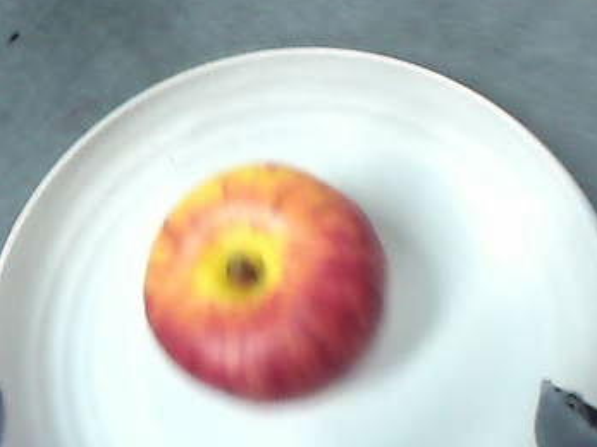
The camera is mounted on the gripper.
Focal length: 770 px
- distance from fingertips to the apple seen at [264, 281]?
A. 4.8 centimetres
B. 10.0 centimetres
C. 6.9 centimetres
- C
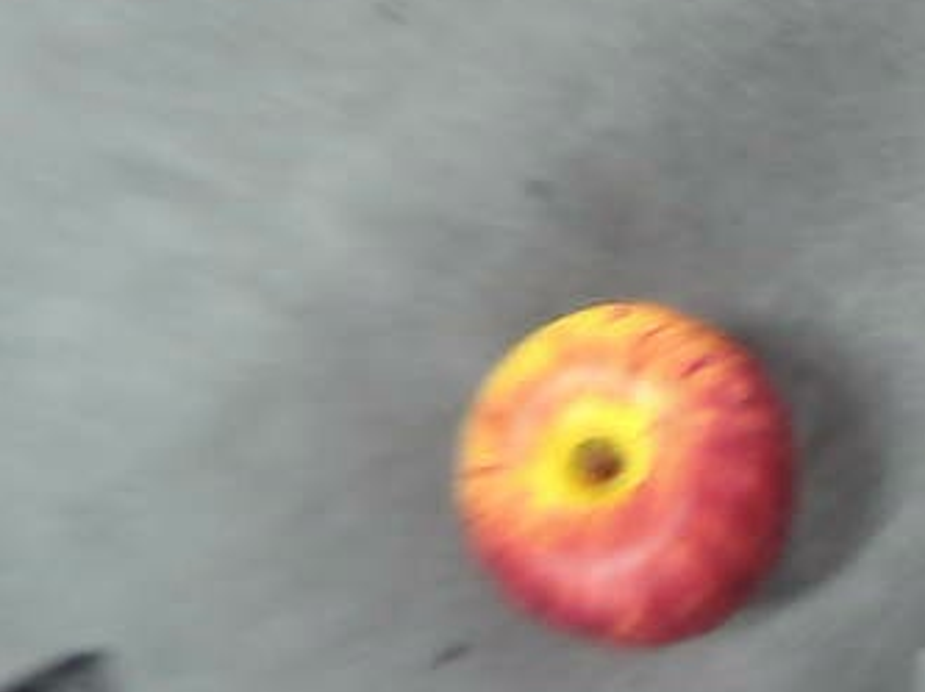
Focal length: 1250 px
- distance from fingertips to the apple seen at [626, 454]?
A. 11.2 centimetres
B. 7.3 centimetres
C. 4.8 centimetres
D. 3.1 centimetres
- A
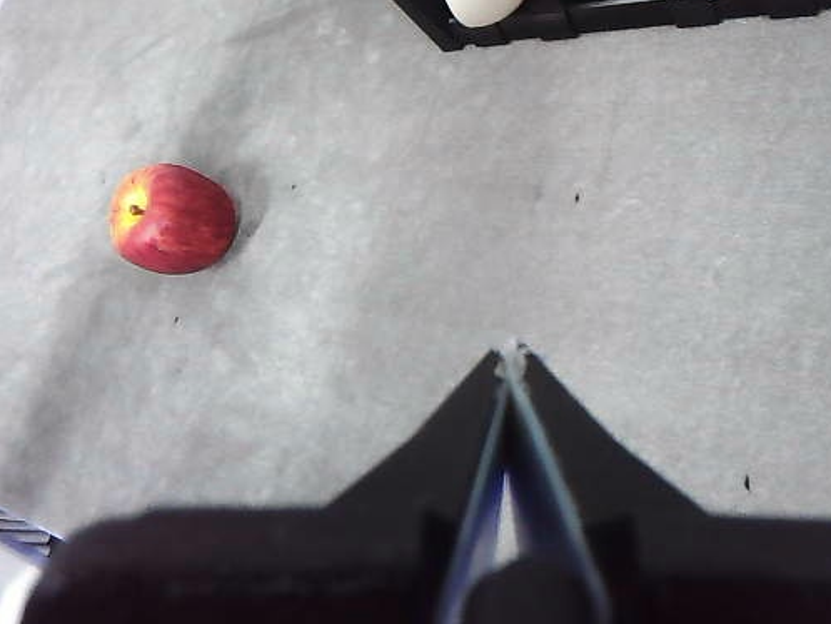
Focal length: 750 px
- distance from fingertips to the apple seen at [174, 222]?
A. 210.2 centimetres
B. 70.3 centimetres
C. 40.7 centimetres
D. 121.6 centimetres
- C
